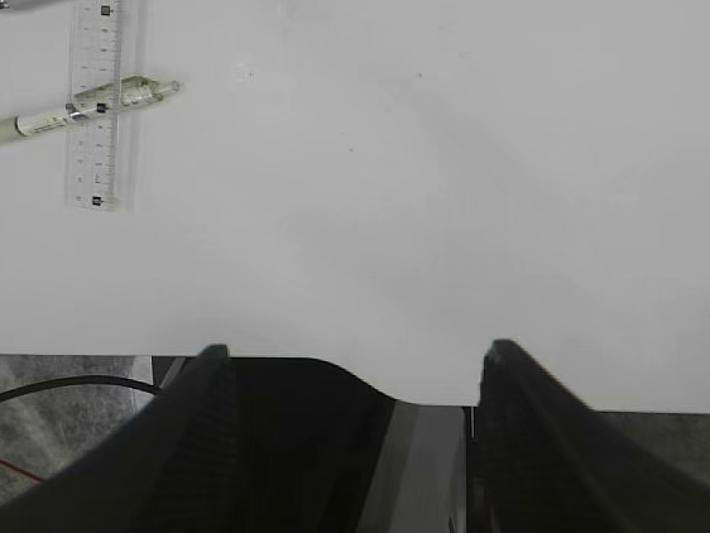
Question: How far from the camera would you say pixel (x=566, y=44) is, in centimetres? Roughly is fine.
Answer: About 29 centimetres.

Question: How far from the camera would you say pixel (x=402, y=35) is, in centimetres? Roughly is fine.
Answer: About 30 centimetres.

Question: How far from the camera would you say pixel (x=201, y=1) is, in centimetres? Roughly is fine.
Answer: About 32 centimetres.

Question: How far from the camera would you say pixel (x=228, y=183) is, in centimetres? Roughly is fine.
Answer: About 34 centimetres.

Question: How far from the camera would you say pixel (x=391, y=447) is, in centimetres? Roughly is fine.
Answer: About 80 centimetres.

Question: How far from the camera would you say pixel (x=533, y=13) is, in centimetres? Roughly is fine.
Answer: About 29 centimetres.

